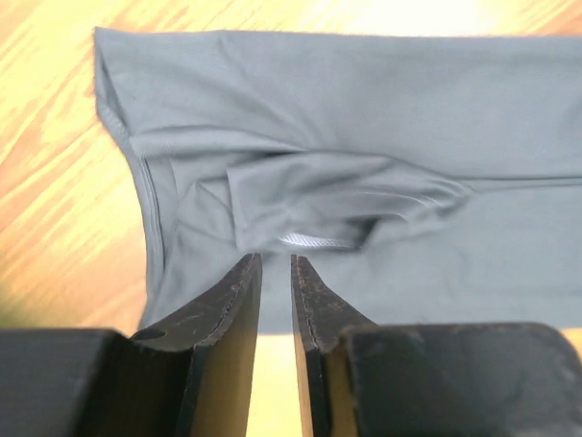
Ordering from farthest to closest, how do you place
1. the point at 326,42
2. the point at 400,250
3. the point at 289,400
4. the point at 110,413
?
1. the point at 289,400
2. the point at 400,250
3. the point at 326,42
4. the point at 110,413

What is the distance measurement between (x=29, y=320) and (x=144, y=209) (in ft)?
0.413

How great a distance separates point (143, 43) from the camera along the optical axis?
0.239 meters

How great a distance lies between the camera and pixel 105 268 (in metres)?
0.269

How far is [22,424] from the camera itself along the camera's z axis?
1.15 inches

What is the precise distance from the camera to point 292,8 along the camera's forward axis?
0.235 m

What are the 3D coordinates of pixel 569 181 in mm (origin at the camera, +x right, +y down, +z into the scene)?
(189, -25, 253)

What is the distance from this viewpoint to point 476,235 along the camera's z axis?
25.9 centimetres

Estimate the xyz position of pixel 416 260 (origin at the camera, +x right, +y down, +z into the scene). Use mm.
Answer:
(88, 30, 264)

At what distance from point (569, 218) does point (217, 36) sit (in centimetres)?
26.7

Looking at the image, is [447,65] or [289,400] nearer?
[447,65]

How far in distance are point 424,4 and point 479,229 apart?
151 mm

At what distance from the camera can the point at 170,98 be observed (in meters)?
0.246

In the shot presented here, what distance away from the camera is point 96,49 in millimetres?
240

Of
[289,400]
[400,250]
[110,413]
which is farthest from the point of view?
[289,400]

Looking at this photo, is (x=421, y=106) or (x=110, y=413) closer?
(x=110, y=413)

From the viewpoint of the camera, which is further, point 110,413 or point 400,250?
point 400,250

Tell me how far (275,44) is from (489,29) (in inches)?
5.35

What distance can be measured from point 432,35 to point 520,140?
0.297ft

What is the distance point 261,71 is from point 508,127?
16.6cm

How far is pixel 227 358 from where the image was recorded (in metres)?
0.071

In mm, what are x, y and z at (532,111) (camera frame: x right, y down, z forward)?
(159, -70, 245)

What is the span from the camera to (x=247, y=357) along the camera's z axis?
10.2 centimetres
